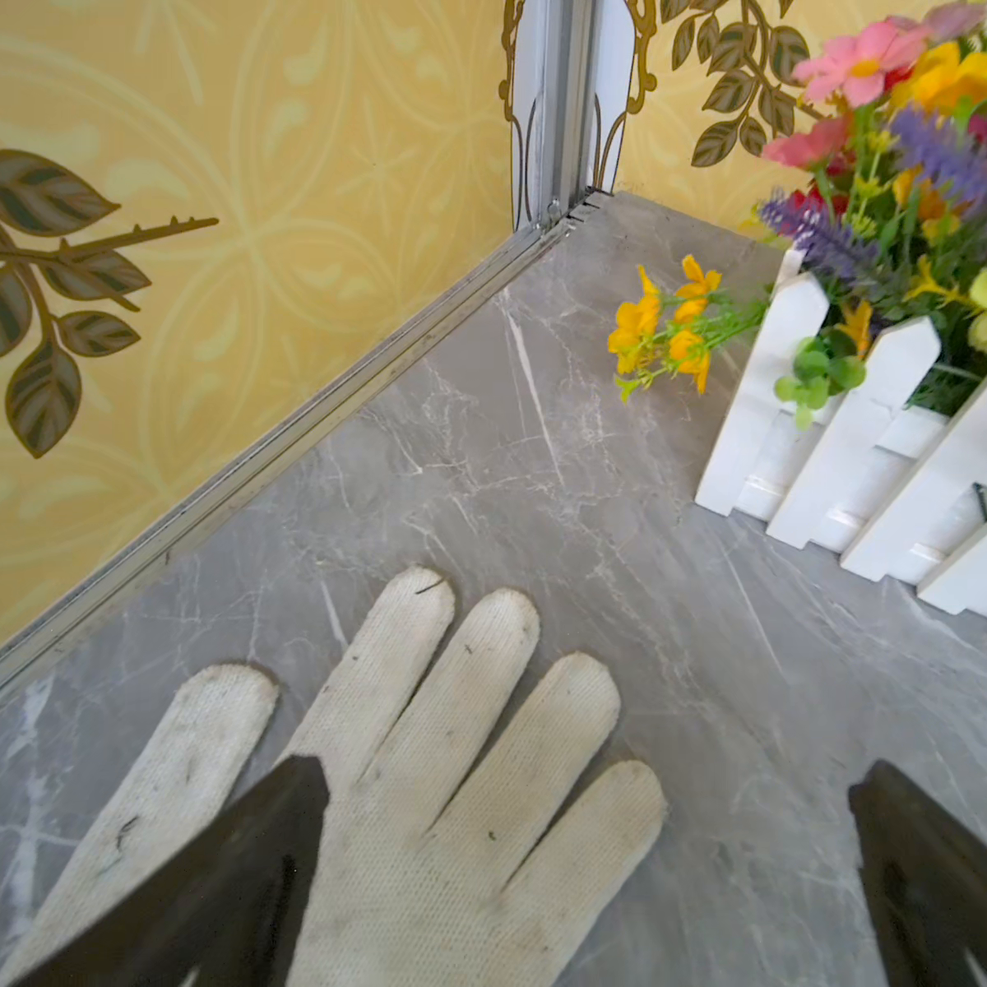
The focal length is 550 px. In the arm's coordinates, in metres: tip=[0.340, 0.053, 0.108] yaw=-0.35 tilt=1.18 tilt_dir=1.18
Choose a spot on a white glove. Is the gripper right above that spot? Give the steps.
White glove: pixel (433, 906)
Spot straight below the gripper: (541, 877)
Error right in the picture ~ -0.032 m
Error up in the picture ~ -0.008 m
Picture right, in the arm's axes = (cos(yaw), sin(yaw)) = (cos(-0.35), sin(-0.35)) = (0.939, -0.343)
Picture up, in the arm's axes = (-sin(yaw), cos(yaw)) = (0.343, 0.939)
Move = error right * picture right + error up * picture up = -0.032 * (0.939, -0.343) + (-0.008) * (0.343, 0.939) = (-0.033, 0.003) m
Goal = tip + move = (0.340, 0.053) + (-0.033, 0.003) = (0.307, 0.056) m
Distance to move = sqrt((-0.033)**2 + 0.003**2) = 0.033 m
Lined up (within 0.02 m)? 0.033 >= 0.02, so no
